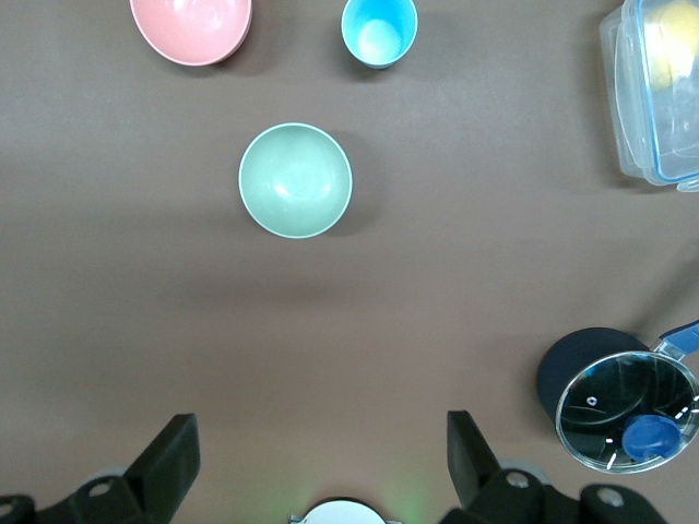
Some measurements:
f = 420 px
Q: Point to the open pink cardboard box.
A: not in this picture
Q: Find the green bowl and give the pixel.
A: x=296, y=180
